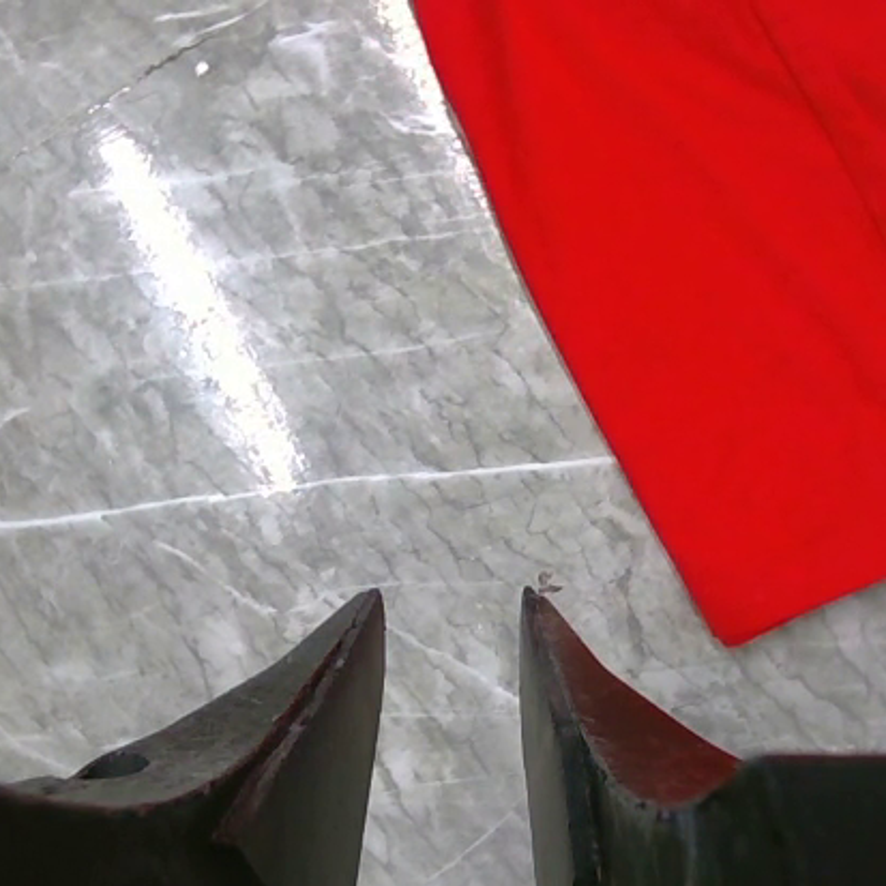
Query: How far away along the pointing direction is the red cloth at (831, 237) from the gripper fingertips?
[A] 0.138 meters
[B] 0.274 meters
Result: A
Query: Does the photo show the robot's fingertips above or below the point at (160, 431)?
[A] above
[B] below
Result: B
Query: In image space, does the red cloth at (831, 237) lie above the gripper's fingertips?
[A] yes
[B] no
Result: A
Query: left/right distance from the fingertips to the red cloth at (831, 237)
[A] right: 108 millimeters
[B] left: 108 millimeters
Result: A
